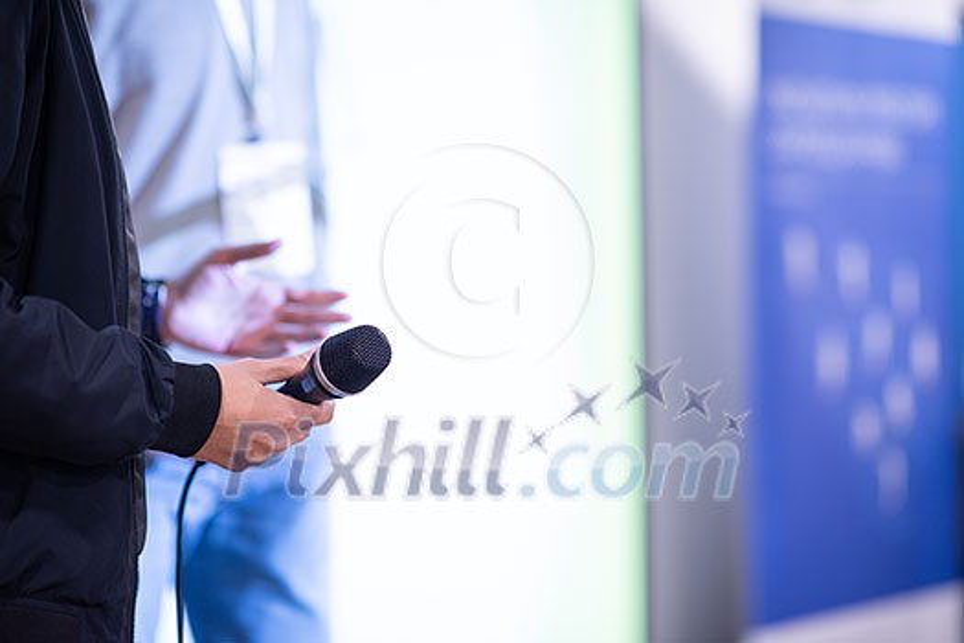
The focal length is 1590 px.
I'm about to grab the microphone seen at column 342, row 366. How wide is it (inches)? 2.0 in
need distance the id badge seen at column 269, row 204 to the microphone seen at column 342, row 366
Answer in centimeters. 25.0 cm
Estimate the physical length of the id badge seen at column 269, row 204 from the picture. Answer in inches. 5.2 in
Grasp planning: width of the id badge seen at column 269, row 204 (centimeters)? 8.6 cm
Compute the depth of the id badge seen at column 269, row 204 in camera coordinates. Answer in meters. 1.487 m
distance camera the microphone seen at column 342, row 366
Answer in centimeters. 130.3 cm
